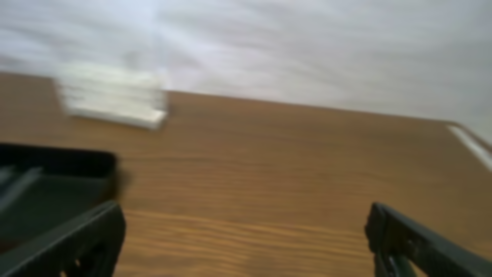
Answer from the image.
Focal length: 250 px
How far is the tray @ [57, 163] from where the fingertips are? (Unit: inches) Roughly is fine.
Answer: About 13 inches.
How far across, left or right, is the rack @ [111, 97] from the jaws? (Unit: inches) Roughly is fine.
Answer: Left by 10 inches.
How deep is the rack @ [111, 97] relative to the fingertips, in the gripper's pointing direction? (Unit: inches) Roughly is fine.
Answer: About 13 inches.
